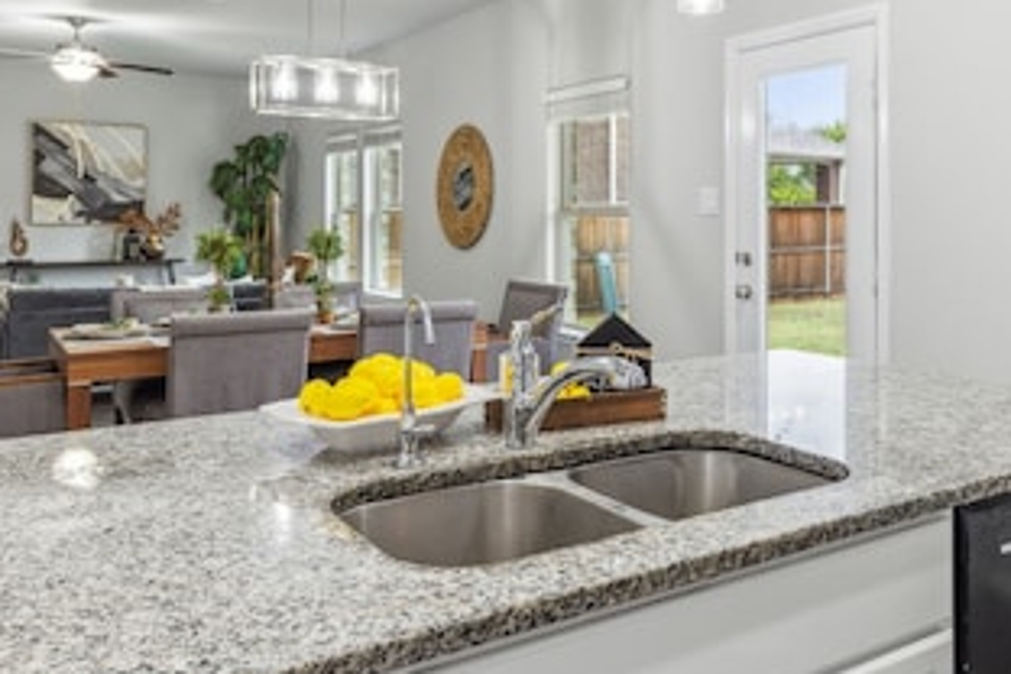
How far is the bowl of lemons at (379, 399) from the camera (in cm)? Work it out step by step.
Edge pixels: (261, 411), (479, 398)
True size ~ 36.0 cm
Size in the image = sqrt((479 - 261)**2 + (411 - 398)**2) = 218 px
Focal length ~ 980 px
Distance from the camera = focal length * true size / size in the image = 980 * 36.0 / 218 = 161.8 cm
